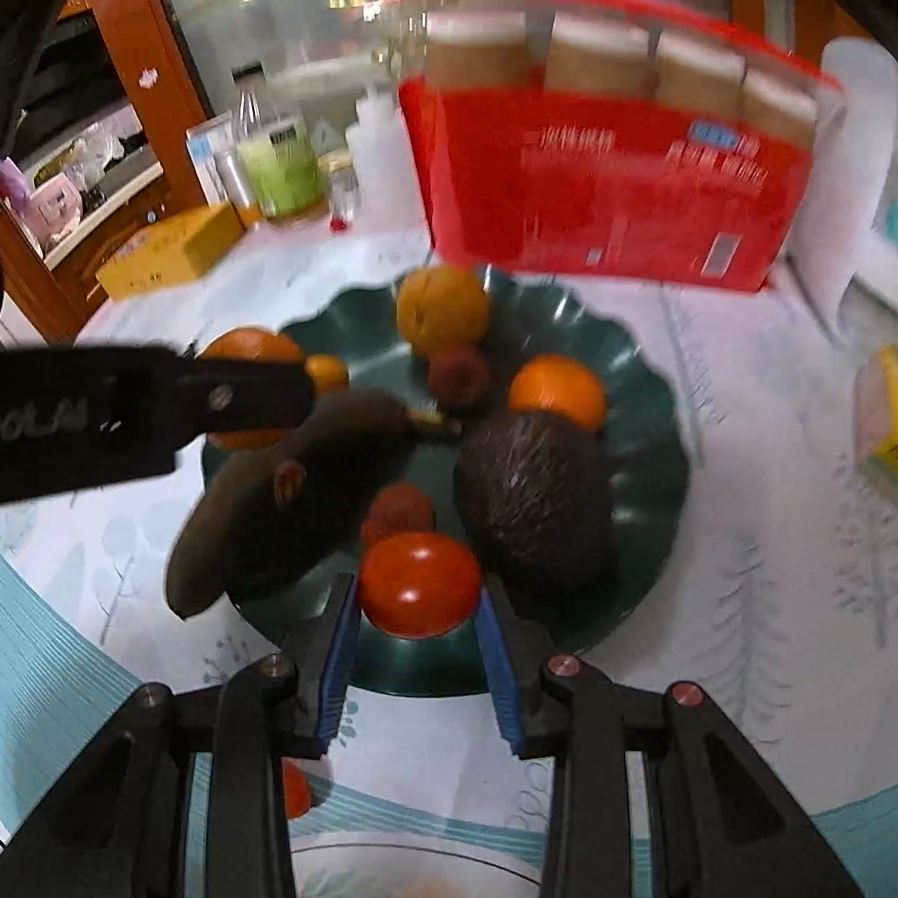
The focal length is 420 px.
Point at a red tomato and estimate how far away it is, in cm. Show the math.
Pixel: (416, 581)
Edges: (358, 585), (480, 585)
Size in the image = 480 - 358 = 122 px
Real size: about 3.5 cm
Depth = focal length * real size / size in the image = 420 * 3.5 / 122 = 12.0 cm
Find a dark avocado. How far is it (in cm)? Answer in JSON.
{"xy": [532, 478], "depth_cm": 13.3}
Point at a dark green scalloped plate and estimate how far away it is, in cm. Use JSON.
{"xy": [532, 319], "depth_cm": 22.9}
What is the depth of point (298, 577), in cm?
17.8
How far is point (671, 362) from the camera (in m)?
0.217
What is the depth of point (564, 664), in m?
0.077
